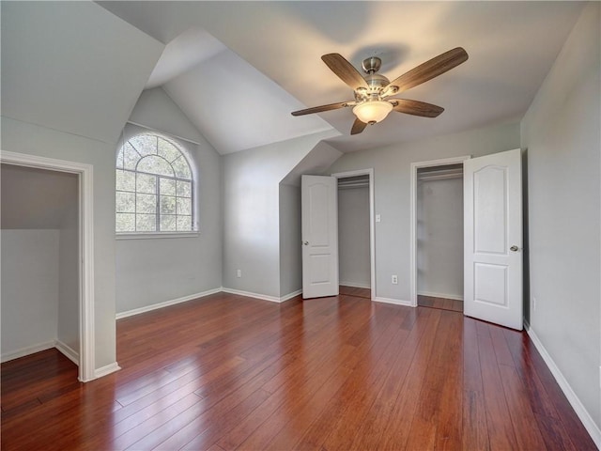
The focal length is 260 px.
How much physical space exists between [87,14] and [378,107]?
1869mm

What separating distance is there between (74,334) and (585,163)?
398cm

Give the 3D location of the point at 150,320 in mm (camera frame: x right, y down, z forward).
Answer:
(-1885, 1199, 3258)

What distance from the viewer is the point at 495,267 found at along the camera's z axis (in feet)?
9.94

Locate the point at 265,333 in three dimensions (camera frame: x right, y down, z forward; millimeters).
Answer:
(-390, 1191, 2869)

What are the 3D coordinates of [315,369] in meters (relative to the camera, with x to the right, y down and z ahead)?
(0.12, 1.19, 2.13)

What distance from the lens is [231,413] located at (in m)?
1.64

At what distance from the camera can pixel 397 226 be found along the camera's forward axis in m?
3.84

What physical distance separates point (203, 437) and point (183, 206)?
3.38 metres

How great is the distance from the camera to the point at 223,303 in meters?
3.96

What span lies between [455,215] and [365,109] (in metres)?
2.97

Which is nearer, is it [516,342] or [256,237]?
[516,342]

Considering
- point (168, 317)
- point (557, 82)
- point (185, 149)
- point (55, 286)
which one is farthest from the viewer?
point (185, 149)

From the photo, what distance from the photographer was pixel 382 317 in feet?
10.9

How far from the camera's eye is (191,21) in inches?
63.2

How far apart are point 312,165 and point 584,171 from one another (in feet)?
10.1

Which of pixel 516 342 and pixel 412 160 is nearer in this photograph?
pixel 516 342

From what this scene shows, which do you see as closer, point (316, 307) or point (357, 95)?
point (357, 95)

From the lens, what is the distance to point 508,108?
2.73 m

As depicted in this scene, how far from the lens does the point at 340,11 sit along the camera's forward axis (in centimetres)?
150

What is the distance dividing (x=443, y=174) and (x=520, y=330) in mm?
2279

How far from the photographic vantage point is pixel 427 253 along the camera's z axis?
4.26m

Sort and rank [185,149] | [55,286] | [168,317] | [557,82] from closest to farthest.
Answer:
[557,82] → [55,286] → [168,317] → [185,149]
